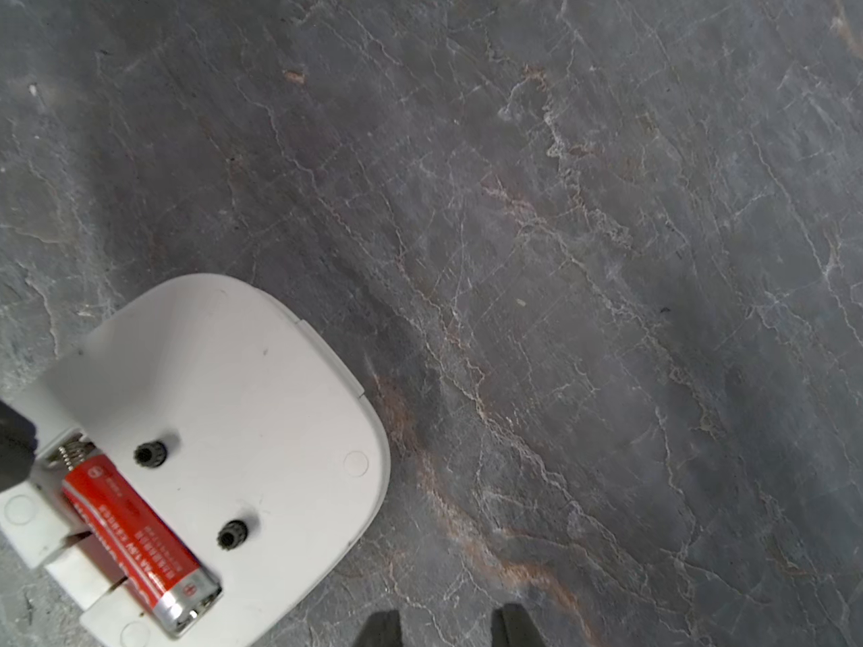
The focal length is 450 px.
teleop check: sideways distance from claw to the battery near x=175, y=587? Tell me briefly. Roughly 0.074 m to the left.
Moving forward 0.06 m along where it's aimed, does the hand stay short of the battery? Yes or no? No
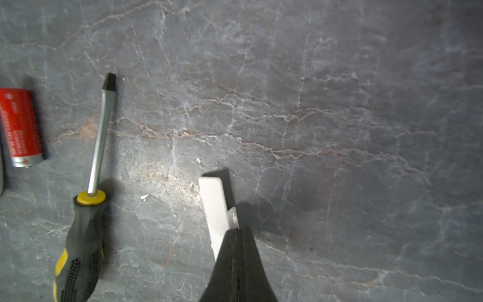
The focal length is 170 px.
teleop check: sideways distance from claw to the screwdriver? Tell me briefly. Roughly 0.104 m to the left.
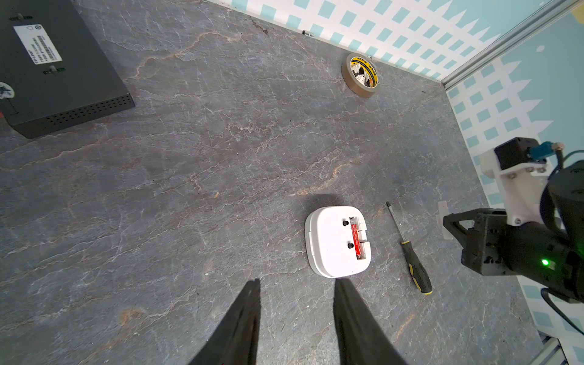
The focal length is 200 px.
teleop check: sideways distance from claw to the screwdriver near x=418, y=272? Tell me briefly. Roughly 0.214 m to the right.
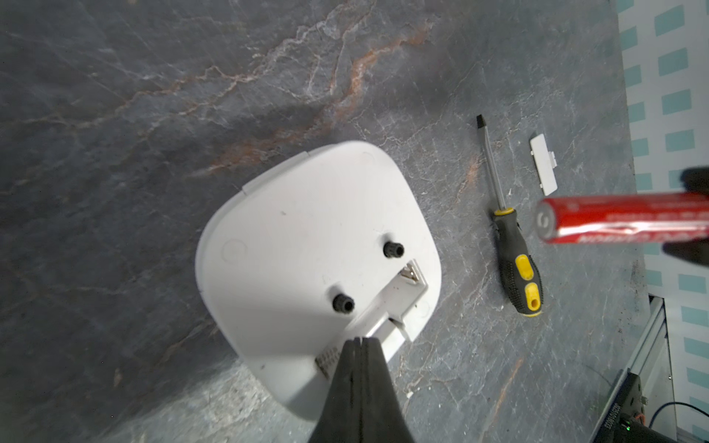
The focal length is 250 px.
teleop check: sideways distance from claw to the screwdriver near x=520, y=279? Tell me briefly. Roughly 0.128 m to the right.
